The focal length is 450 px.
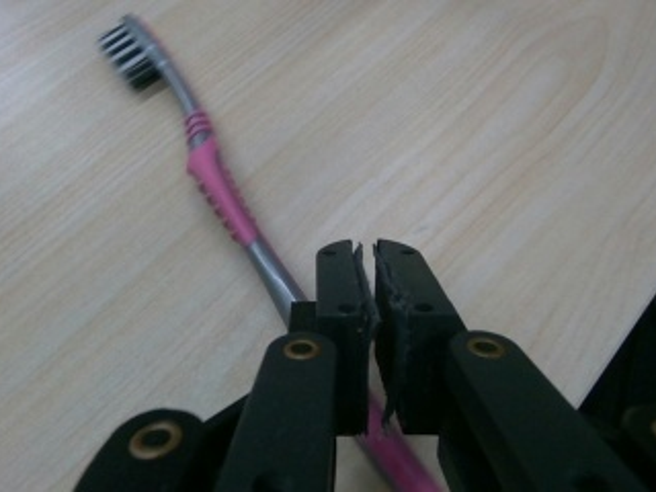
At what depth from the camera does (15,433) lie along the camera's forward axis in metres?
0.109

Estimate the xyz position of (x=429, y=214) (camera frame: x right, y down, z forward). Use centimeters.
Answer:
(3.0, -0.9, 13.0)

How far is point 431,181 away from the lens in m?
0.134

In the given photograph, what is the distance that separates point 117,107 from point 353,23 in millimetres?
90

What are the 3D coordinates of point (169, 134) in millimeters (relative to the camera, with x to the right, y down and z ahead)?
(-52, -37, 146)

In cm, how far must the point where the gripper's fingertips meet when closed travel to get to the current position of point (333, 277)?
2.7

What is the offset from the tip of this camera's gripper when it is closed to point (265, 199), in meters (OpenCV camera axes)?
(-0.030, -0.020, 0.022)

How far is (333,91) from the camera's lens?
151 mm

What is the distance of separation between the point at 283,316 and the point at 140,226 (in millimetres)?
53

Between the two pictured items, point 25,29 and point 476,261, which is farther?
point 25,29

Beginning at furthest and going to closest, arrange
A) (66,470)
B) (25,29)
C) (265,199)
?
(25,29) > (265,199) > (66,470)

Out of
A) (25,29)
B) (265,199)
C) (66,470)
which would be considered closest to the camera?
(66,470)

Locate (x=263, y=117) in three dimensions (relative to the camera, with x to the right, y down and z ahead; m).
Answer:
(-0.021, -0.043, 0.147)

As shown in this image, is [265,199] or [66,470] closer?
[66,470]

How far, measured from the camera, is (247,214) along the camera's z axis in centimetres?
12.8

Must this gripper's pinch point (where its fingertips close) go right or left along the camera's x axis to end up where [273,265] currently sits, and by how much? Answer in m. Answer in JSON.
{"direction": "left", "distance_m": 0.026}

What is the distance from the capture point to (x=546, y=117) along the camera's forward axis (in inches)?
5.61

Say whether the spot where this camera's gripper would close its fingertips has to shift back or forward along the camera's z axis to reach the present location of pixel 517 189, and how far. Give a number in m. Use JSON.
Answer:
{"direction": "forward", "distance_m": 0.020}

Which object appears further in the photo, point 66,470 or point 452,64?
point 452,64

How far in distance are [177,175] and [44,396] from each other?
7.1 centimetres

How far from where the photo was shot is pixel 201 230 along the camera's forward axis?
5.15 inches

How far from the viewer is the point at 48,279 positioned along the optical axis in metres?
0.126

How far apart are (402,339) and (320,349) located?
1.6 centimetres

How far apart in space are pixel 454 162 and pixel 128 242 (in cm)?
10.1

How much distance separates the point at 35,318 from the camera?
12.2cm

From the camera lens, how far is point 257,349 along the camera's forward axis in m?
0.116

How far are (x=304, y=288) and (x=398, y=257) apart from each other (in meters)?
0.032
